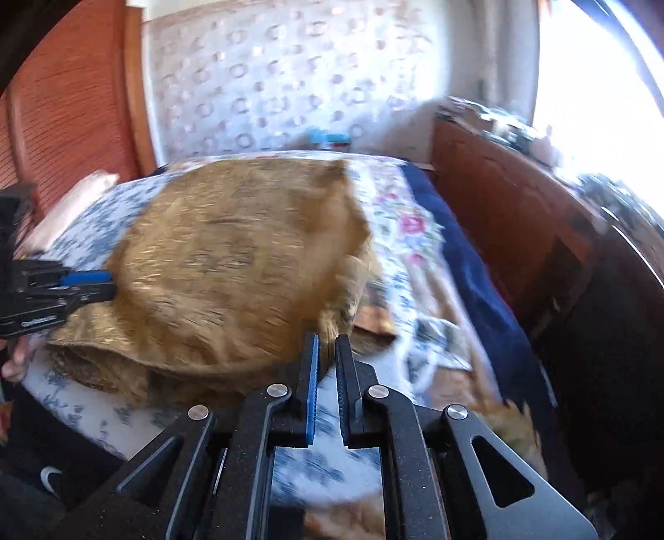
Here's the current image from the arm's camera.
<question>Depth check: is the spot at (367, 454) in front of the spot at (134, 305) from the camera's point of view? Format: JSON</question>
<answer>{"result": true}</answer>
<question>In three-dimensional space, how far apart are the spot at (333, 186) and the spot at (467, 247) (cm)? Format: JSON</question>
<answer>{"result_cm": 61.4}</answer>
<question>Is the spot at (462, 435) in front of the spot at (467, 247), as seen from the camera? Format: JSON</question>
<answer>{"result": true}</answer>
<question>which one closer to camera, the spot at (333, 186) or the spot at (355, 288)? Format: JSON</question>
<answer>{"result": "spot at (355, 288)"}</answer>
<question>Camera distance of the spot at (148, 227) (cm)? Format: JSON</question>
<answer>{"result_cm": 24.2}</answer>
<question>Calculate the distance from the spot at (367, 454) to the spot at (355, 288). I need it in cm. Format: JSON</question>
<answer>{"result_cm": 9.9}</answer>
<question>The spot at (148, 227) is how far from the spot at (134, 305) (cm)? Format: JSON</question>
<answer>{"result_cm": 12.8}</answer>
